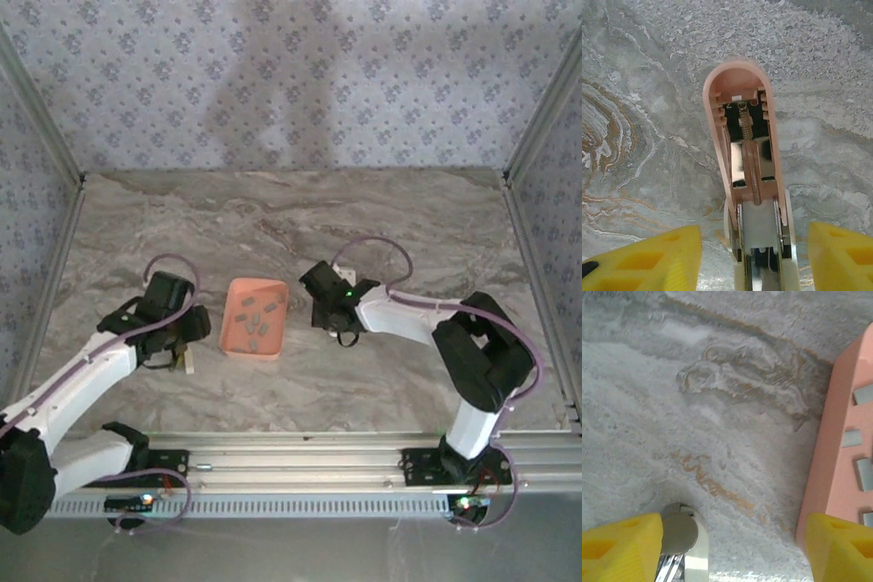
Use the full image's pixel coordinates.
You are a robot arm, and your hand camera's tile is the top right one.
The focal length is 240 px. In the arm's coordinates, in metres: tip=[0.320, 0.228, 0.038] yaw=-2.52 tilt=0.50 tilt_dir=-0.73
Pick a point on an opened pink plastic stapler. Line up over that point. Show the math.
Opened pink plastic stapler: pixel (738, 121)
Where the gripper would land: (756, 230)
Gap right in the image: about -0.005 m
Gap up in the image: about 0.046 m
Image right, in the arm's axes = (cos(yaw), sin(yaw)) = (cos(-2.52), sin(-2.52)) = (-0.813, -0.582)
Image up, in the arm's axes = (-sin(yaw), cos(yaw)) = (0.582, -0.813)
Move = gap right * image right + gap up * image up = -0.005 * (-0.813, -0.582) + 0.046 * (0.582, -0.813) = (0.031, -0.034) m
Target = tip + move = (0.320, 0.228) + (0.031, -0.034) = (0.351, 0.194) m
Distance to move = sqrt(0.031^2 + (-0.034)^2) = 0.046 m
Lined up before the move (within 0.02 m)? 0.046 >= 0.02, so no
